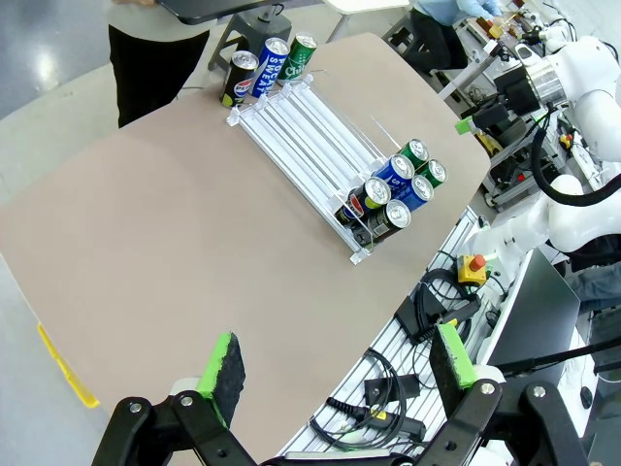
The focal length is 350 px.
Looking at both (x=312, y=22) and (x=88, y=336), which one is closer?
(x=88, y=336)

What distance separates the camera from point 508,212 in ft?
7.454

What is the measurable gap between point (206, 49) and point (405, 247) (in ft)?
6.051

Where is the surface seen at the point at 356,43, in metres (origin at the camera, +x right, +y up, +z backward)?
(0.142, 0.593, -0.957)

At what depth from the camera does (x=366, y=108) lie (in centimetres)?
84.7

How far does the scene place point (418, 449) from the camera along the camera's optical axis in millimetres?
695

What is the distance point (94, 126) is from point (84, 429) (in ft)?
4.433

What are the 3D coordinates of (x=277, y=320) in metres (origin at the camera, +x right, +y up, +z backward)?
(-0.054, -0.136, -0.560)

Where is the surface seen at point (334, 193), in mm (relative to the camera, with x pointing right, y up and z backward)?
(48, 86, -693)

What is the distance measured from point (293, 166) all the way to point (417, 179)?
238 millimetres

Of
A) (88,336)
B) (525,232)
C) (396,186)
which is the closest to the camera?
(88,336)

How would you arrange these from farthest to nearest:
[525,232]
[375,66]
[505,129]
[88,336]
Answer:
1. [505,129]
2. [375,66]
3. [525,232]
4. [88,336]

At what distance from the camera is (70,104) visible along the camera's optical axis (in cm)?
140.3

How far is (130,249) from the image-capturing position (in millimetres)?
499

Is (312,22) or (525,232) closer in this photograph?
(525,232)

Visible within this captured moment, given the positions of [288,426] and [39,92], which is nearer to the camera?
[288,426]

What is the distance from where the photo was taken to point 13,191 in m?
1.154

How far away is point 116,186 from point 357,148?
20.00 inches

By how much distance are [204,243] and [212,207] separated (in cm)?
6.8

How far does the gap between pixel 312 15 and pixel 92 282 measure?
2861mm

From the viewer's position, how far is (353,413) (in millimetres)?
689

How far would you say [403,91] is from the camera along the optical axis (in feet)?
3.129

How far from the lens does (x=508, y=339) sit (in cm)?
88.2
